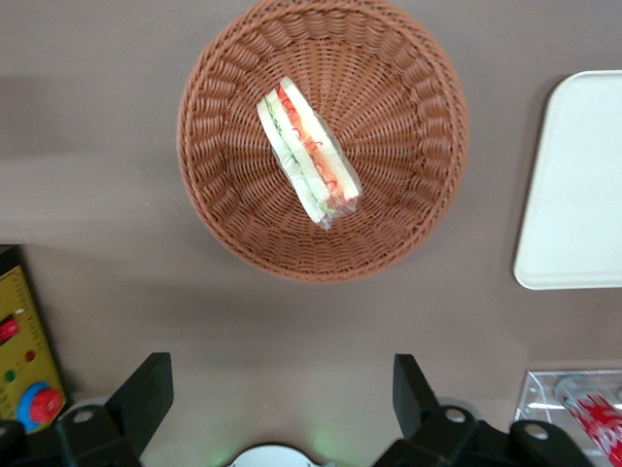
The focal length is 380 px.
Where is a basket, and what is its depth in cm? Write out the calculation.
Location: (372, 72)
Edge pixels: (178, 141), (466, 141)
Apparent span = 466 − 178 = 288 px
True span ≈ 28.7 cm
Depth = focal length × true span ÷ apparent span = 380 × 28.7 ÷ 288 = 37.9 cm
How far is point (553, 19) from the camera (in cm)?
38.4
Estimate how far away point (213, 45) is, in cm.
33.8
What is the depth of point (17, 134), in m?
0.421
